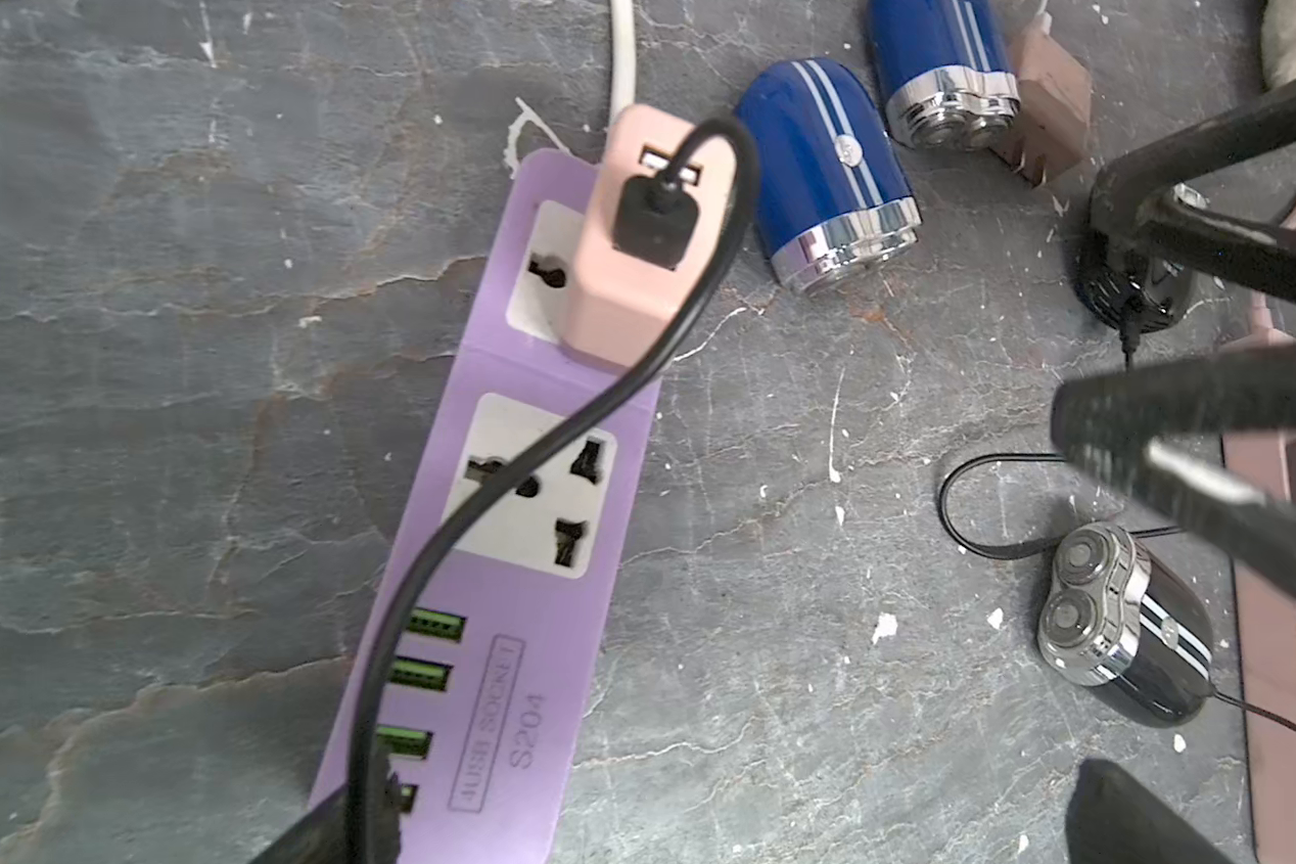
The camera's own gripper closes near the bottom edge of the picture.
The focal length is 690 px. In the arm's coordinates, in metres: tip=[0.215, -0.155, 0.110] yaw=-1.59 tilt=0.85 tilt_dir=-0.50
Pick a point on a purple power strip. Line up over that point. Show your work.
Purple power strip: at (498, 581)
Where the gripper would land: (592, 739)
Offset right in the image ≈ -0.023 m
Offset up in the image ≈ 0.033 m
Image right, in the arm's axes = (cos(yaw), sin(yaw)) = (cos(-1.59), sin(-1.59)) = (-0.019, -1.000)
Image up, in the arm's axes = (-sin(yaw), cos(yaw)) = (1.000, -0.019)
Move = offset right × image right + offset up × image up = -0.023 × (-0.019, -1.000) + 0.033 × (1.000, -0.019) = (0.033, 0.022) m
Goal = tip + move = (0.215, -0.155) + (0.033, 0.022) = (0.248, -0.133) m
Distance to move = √(0.033² + 0.022²) = 0.040 m
Lined up already (within 0.02 m)? 0.040 ≥ 0.02, so no
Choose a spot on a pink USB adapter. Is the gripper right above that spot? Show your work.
Pink USB adapter: at (620, 263)
Where the gripper would land: (592, 739)
Offset right in the image ≈ -0.012 m, after correcting for the viewing angle (in raw pixels, the point is right of the landing spot)
Offset up in the image ≈ 0.087 m
Image right, in the arm's axes = (cos(yaw), sin(yaw)) = (cos(-1.59), sin(-1.59)) = (-0.019, -1.000)
Image up, in the arm's axes = (-sin(yaw), cos(yaw)) = (1.000, -0.019)
Move = offset right × image right + offset up × image up = -0.012 × (-0.019, -1.000) + 0.087 × (1.000, -0.019) = (0.087, 0.010) m
Goal = tip + move = (0.215, -0.155) + (0.087, 0.010) = (0.302, -0.145) m
Distance to move = √(0.087² + 0.010²) = 0.088 m
Lined up (within 0.02 m)? 0.088 ≥ 0.02, so no
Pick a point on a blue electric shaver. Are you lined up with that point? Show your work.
Blue electric shaver: at (825, 177)
Where the gripper would land: (592, 739)
Offset right in the image ≈ 0.066 m
Offset up in the image ≈ 0.151 m
Image right, in the arm's axes = (cos(yaw), sin(yaw)) = (cos(-1.59), sin(-1.59)) = (-0.019, -1.000)
Image up, in the arm's axes = (-sin(yaw), cos(yaw)) = (1.000, -0.019)
Move = offset right × image right + offset up × image up = 0.066 × (-0.019, -1.000) + 0.151 × (1.000, -0.019) = (0.150, -0.069) m
Goal = tip + move = (0.215, -0.155) + (0.150, -0.069) = (0.365, -0.224) m
Distance to move = √(0.150² + (-0.069)²) = 0.165 m
Lined up (within 0.02 m)? 0.165 ≥ 0.02, so no
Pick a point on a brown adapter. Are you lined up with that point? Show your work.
Brown adapter: at (1048, 104)
Where the gripper would land: (592, 739)
Offset right in the image ≈ 0.180 m
Offset up in the image ≈ 0.217 m
Image right, in the arm's axes = (cos(yaw), sin(yaw)) = (cos(-1.59), sin(-1.59)) = (-0.019, -1.000)
Image up, in the arm's axes = (-sin(yaw), cos(yaw)) = (1.000, -0.019)
Move = offset right × image right + offset up × image up = 0.180 × (-0.019, -1.000) + 0.217 × (1.000, -0.019) = (0.214, -0.184) m
Goal = tip + move = (0.215, -0.155) + (0.214, -0.184) = (0.429, -0.339) m
Distance to move = √(0.214² + (-0.184)²) = 0.282 m
Lined up (within 0.02 m)? 0.282 ≥ 0.02, so no
